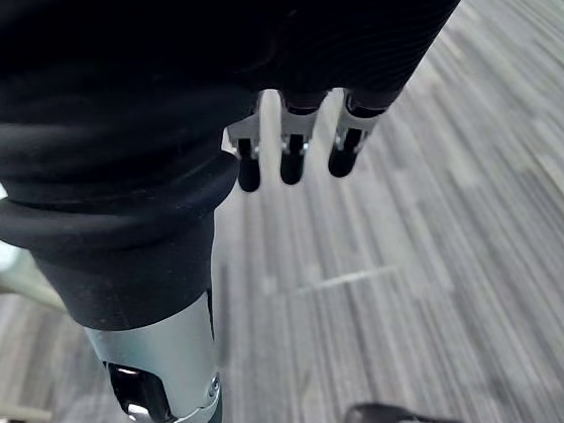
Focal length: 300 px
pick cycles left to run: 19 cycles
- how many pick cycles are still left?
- 19 cycles
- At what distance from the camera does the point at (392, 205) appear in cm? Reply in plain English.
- The picture puts the point at (392, 205) at a depth of 76.6 cm.
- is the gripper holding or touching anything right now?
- No, nothing seems to be held or touched by the fingers.
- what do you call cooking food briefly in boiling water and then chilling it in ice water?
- blanching
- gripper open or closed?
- It looks open, with the visible fingers extended and apart from each other.
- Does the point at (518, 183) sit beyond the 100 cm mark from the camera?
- No.
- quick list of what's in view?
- black and silver robot hardware, grey streaked floor, dark object at the bottom edge
